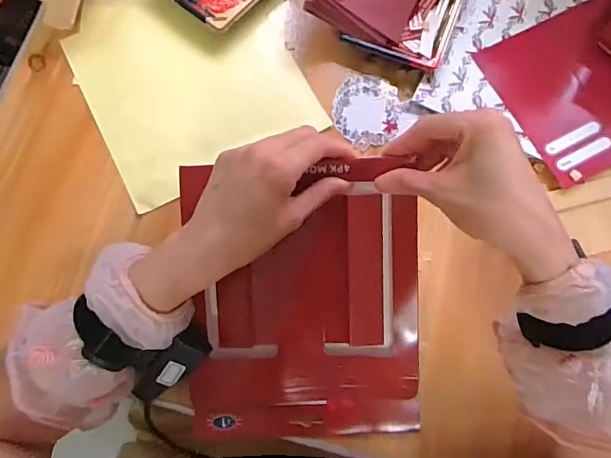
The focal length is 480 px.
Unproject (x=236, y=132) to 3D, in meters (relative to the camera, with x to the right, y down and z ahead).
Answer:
(-0.071, -0.099, 0.492)

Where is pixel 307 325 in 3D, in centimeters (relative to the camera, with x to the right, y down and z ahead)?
(0.1, 8.2, 40.9)

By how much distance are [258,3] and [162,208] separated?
0.831ft

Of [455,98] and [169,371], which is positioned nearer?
[169,371]

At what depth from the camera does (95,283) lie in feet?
1.139

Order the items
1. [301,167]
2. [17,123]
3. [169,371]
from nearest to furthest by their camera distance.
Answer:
[301,167]
[169,371]
[17,123]

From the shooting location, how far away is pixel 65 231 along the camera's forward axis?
1.511 feet

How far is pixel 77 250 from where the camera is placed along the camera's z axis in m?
0.455

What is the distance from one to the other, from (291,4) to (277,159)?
281mm

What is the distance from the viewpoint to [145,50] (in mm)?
501

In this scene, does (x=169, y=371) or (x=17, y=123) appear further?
(x=17, y=123)

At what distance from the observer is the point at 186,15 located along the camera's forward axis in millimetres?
517

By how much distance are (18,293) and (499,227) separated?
42.0 centimetres

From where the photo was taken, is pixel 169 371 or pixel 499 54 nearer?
pixel 169 371

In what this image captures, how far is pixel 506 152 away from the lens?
31.0 centimetres

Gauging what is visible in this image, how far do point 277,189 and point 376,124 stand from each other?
0.664 ft

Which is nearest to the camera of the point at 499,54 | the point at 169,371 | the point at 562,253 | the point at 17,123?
the point at 562,253

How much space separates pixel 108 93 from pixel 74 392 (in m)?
0.295

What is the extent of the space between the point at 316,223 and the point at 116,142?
0.234 metres

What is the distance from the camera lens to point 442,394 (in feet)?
1.393

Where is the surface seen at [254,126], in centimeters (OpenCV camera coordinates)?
(-5.2, -10.6, 49.5)

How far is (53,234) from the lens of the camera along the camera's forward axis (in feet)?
1.509

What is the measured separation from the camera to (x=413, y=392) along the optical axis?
15.97 inches
